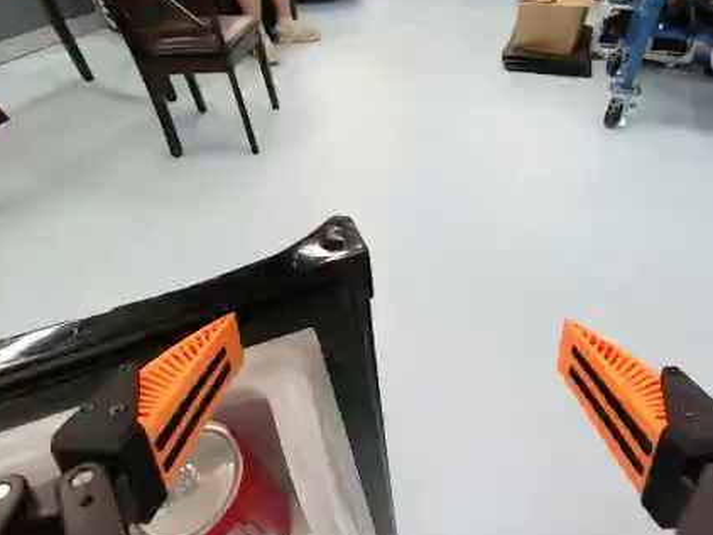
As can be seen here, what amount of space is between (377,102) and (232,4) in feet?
4.03

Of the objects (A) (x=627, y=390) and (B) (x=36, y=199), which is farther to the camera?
(B) (x=36, y=199)

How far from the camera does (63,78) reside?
2.64 meters

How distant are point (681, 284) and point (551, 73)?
160.3 centimetres

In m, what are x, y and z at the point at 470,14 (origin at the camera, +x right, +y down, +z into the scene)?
(0.918, -2.050, 3.031)

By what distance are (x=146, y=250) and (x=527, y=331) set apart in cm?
123.9

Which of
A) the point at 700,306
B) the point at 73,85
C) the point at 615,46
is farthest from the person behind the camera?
the point at 73,85

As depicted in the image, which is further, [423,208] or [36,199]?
[36,199]

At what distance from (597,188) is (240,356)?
1592 mm

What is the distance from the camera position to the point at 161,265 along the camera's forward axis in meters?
1.38

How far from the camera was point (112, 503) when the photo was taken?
0.354 ft

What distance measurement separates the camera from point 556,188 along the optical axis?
1.44 metres

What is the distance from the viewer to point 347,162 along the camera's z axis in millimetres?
1694

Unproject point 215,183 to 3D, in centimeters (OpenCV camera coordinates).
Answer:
(-55.8, -34.3, 167.6)

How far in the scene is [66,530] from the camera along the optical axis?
10.3cm

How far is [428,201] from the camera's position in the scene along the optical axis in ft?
4.79

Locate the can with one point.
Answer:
(247, 530)

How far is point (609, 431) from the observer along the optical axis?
0.444 feet
